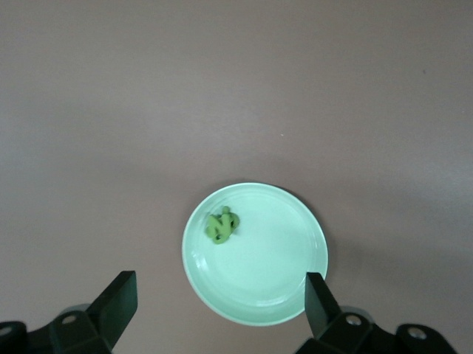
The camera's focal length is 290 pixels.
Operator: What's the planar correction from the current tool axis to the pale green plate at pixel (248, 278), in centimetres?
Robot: Right 2.4 centimetres, down 10.2 centimetres
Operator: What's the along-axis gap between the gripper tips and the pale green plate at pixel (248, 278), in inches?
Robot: 9.5 inches
